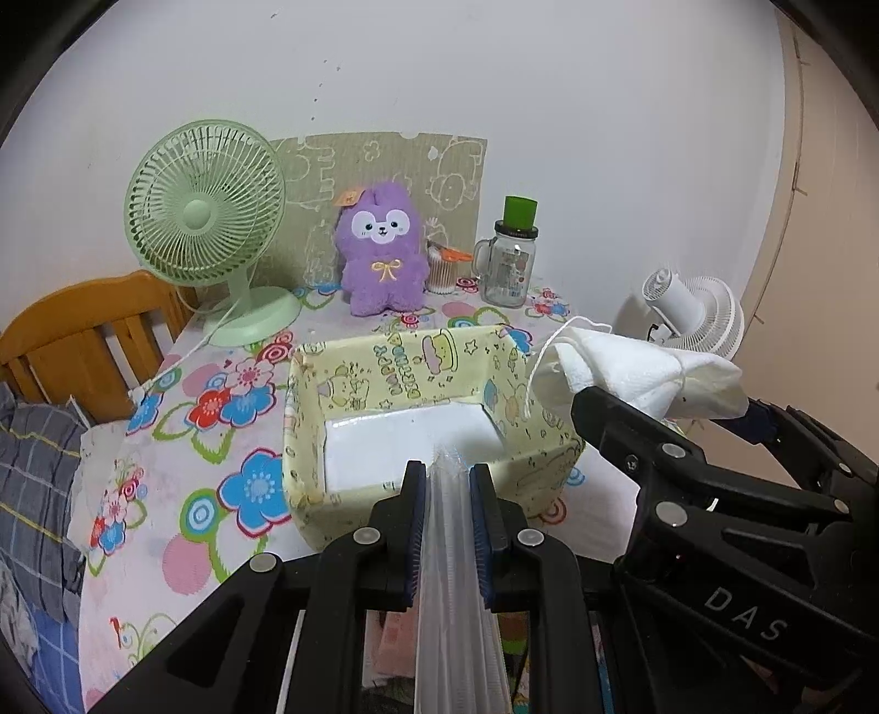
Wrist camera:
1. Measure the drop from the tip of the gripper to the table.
Approximately 5.9 in
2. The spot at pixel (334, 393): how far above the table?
Approximately 1.9 in
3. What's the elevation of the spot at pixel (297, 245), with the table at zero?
Approximately 3.3 in
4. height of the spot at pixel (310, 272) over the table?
Approximately 1.0 in
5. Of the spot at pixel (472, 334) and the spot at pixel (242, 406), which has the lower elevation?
The spot at pixel (242, 406)
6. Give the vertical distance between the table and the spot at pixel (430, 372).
Approximately 2.3 in
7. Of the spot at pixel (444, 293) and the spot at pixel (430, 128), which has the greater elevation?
The spot at pixel (430, 128)
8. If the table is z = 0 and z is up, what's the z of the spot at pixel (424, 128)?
Approximately 11.5 in
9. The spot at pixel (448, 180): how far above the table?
Approximately 7.7 in
